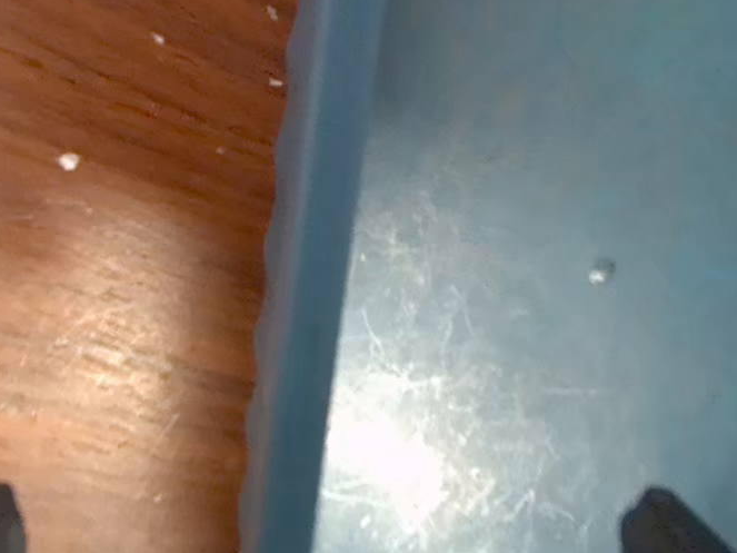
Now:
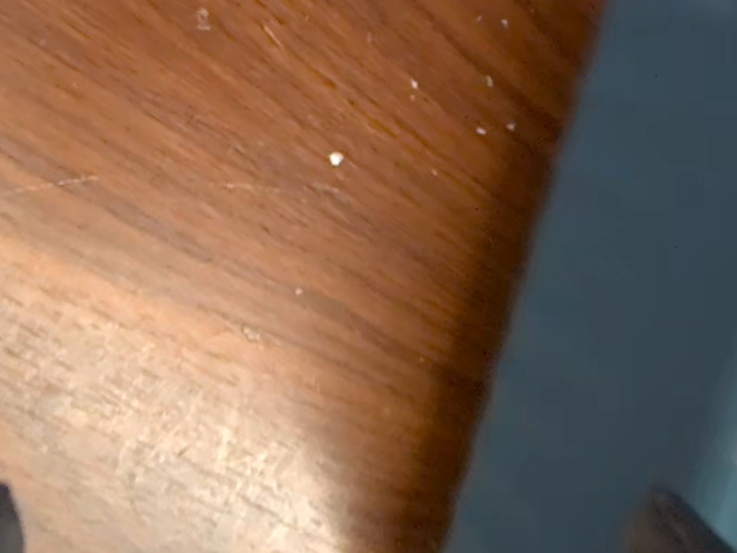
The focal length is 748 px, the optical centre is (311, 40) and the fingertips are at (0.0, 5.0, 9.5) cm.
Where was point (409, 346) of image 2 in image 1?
[237, 377]
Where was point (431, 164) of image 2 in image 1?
[213, 140]
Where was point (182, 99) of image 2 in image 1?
out of view
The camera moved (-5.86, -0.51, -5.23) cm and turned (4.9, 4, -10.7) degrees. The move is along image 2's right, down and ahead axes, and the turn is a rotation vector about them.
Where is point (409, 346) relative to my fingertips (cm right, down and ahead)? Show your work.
Match in image 1: (237, 377)
Lens distortion: small
Corrected for the turn = (237, 377) rotated by (-4.9, -4, 10.7) degrees = (108, 436)
Shift in x = 108 − 409 = -301 px
Pixels from centre = 108 − 311 = -203 px
Depth = (focal length × move right − pixels from centre × move ahead) / shift = (748 × (-5.86) − (-203) × (-5.23)) / (-301) = (-4383.28 − 1061.69) / (-301) = -5444.97 / (-301) = 18.1 cm
Right of the camera ≈ 2.4 cm
Down from the camera ≈ 6.9 cm
Offset = (right, down, depth) − fingertips = (2.4, 6.9, 18.1) − (0.0, 5.0, 9.5) = (2.4, 1.9, 8.6) cm
Between the fingers? no
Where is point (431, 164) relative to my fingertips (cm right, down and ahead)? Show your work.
Match in image 1: (213, 140)
Lens distortion: small
Corrected for the turn = (213, 140) rotated by (-4.9, -4, 10.7) degrees = (134, 182)
Shift in x = 134 − 431 = -297 px
Pixels from centre = 134 − 311 = -177 px
Depth = (focal length × move right − pixels from centre × move ahead) / shift = (748 × (-5.86) − (-177) × (-5.23)) / (-297) = (-4383.28 − 925.71) / (-297) = -5308.99 / (-297) = 17.9 cm
Right of the camera ≈ 2.9 cm
Down from the camera ≈ 2.8 cm
Offset = (right, down, depth) − fingertips = (2.9, 2.8, 17.9) − (0.0, 5.0, 9.5) = (2.9, -2.2, 8.4) cm
Between the fingers? no
